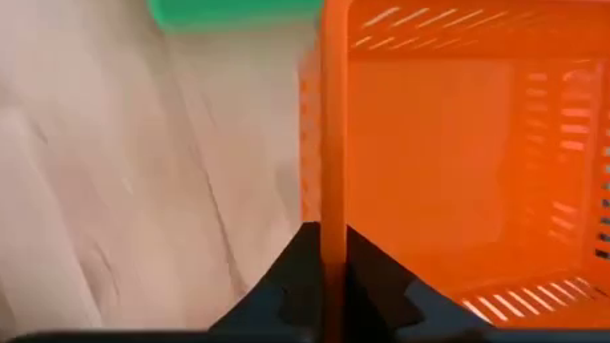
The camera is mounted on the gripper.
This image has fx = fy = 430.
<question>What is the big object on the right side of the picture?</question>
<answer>It is an orange plastic basket with slots in its sides.</answer>
<question>Please report the distance between the lens and the orange basket seen at x=505, y=149.</question>
<answer>20.0 centimeters</answer>
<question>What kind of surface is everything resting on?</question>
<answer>It looks like a pale surface with a wood-grain pattern.</answer>
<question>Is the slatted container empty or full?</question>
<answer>Empty.</answer>
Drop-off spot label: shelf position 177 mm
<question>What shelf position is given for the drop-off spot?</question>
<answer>The drop-off spot is at shelf position 177 mm.</answer>
